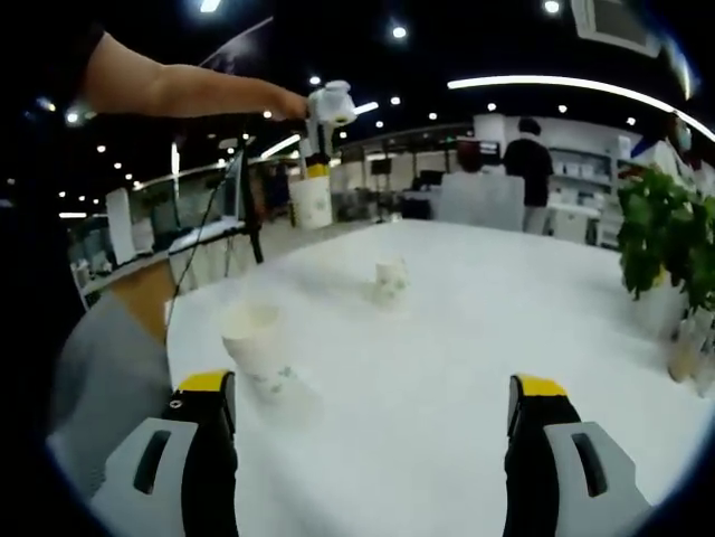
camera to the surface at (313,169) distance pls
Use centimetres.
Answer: Around 37.1 centimetres.
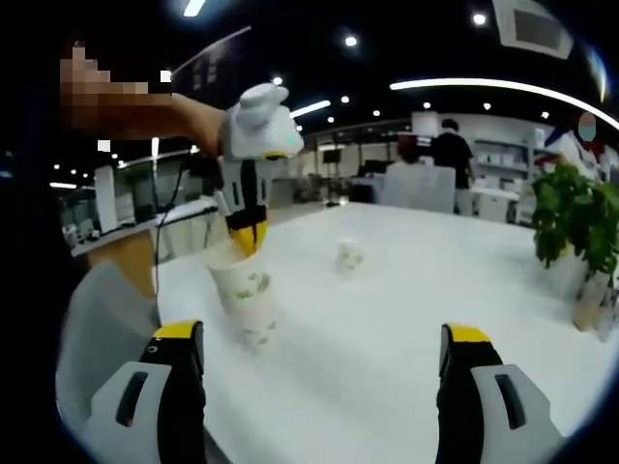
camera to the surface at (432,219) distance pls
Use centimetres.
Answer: Around 85.2 centimetres.
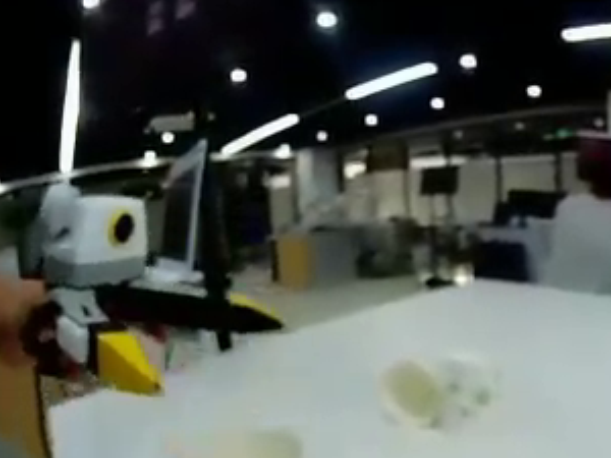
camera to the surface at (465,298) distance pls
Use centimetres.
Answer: Around 103.5 centimetres.
